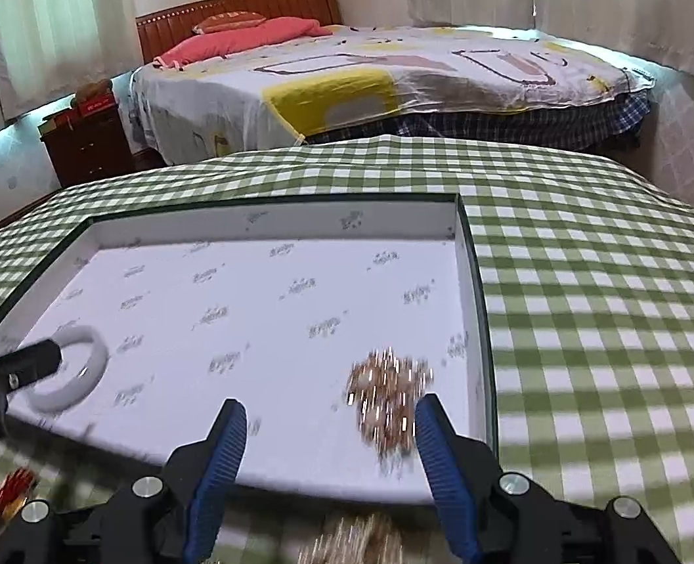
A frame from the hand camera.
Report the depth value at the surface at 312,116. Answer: 21.7 in
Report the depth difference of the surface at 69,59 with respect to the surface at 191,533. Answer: 61.8 in
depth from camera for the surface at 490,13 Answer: 56.0 in
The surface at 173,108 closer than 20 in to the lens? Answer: no
